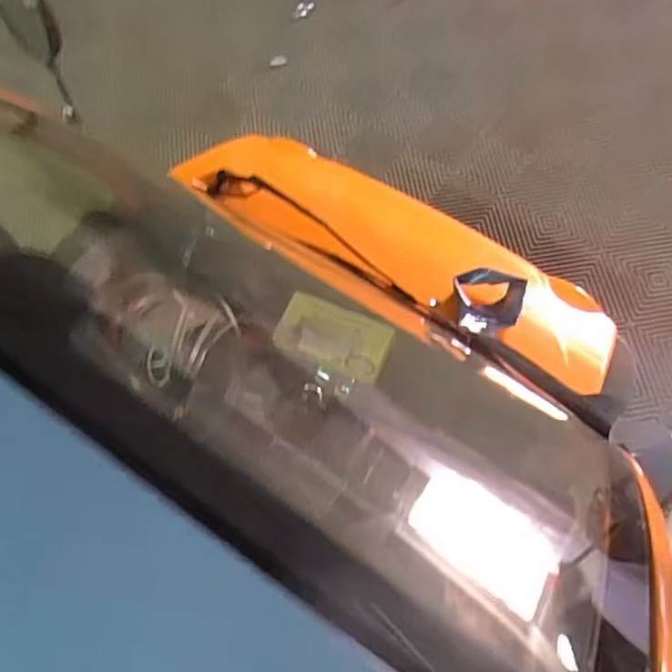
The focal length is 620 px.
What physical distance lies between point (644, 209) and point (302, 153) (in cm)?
154.9

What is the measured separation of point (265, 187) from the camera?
123.9 cm

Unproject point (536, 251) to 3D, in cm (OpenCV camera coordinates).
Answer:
(76.8, -32.2, 236.0)

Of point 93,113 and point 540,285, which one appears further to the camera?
point 93,113

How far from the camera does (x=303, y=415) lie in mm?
1096

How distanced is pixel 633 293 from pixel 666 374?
0.414 m

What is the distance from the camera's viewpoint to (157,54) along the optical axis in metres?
2.166

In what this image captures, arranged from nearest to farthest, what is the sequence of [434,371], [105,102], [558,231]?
1. [434,371]
2. [105,102]
3. [558,231]

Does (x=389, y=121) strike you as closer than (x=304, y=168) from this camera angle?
No

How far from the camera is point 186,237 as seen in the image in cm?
118.4

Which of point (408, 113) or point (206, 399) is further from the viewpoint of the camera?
point (408, 113)

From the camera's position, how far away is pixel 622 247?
2.322m

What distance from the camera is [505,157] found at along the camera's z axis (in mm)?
2706

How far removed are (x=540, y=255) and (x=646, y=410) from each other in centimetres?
69.7

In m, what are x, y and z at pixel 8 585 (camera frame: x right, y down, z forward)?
(-0.283, 0.216, 0.533)

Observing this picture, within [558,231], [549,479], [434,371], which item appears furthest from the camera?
[558,231]

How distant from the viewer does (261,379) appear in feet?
3.684

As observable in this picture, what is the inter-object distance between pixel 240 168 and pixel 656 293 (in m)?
1.673

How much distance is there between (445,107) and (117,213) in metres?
1.858

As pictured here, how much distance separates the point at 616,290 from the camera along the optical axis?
89.08 inches

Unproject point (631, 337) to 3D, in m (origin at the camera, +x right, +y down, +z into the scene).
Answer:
(0.962, 0.004, 2.009)

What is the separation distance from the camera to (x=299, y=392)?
114.1 centimetres

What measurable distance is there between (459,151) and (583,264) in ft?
2.378
